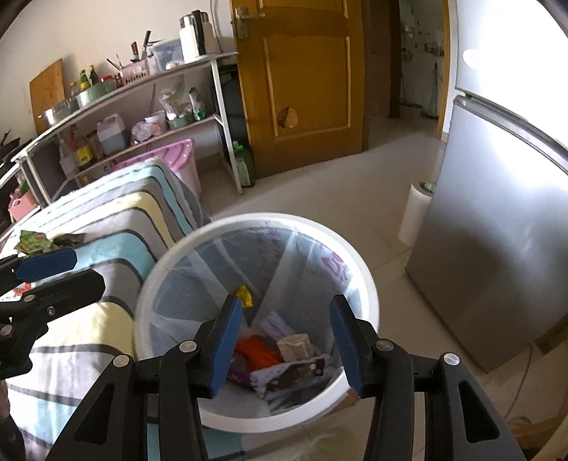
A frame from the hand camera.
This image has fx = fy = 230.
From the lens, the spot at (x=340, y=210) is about 107cm away.
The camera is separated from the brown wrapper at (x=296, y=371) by 24cm.
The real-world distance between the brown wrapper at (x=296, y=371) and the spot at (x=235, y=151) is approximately 109cm.
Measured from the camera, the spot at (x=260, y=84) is 101cm away.
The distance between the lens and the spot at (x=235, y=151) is 113cm.
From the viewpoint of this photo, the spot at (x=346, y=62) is 107cm away.
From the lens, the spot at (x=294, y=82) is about 106cm away.
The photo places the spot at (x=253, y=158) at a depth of 124cm.
